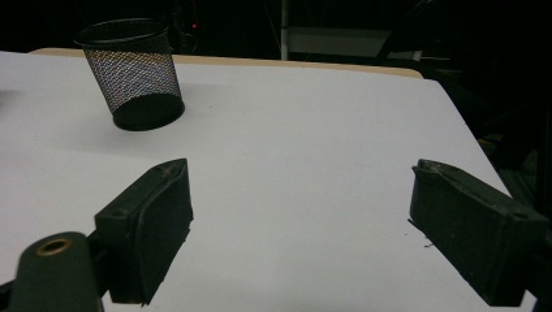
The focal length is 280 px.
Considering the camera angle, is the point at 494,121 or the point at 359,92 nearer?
the point at 359,92

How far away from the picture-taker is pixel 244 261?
0.612 feet

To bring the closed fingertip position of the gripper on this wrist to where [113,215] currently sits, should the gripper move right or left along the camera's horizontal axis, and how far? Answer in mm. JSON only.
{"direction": "left", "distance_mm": 44}

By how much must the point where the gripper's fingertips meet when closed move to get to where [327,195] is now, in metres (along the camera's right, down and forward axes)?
(0.034, 0.027, 0.120)

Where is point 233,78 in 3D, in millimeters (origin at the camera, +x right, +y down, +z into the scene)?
(-63, -115, 423)

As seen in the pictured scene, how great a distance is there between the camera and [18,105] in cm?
36.8

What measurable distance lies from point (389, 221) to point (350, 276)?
5.7 centimetres

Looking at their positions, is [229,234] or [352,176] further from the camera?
[352,176]

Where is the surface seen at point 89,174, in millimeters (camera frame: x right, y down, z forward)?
(-171, 18, 258)

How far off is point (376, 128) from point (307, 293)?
0.666 feet

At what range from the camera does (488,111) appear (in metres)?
0.89

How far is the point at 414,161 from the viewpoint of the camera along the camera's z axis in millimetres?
264

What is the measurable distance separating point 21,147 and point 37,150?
0.02 metres

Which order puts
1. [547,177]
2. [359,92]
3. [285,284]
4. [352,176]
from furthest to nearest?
[547,177]
[359,92]
[352,176]
[285,284]

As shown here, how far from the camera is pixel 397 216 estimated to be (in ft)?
0.70

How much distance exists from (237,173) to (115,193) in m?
0.10

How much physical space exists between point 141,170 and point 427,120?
1.014ft

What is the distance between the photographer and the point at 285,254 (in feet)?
0.63

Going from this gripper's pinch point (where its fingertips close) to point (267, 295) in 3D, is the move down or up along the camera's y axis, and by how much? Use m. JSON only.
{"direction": "down", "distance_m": 0.077}

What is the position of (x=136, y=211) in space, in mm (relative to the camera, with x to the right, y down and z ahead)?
(-31, 13, 63)

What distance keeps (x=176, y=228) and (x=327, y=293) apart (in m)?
0.12

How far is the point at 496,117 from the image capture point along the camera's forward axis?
91.5cm

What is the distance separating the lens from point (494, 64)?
2.788 ft

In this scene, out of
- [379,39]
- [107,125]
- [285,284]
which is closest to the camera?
[285,284]

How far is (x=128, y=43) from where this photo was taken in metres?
0.26

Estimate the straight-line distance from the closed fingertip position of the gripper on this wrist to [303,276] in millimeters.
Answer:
96

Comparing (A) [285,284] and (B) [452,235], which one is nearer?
(B) [452,235]
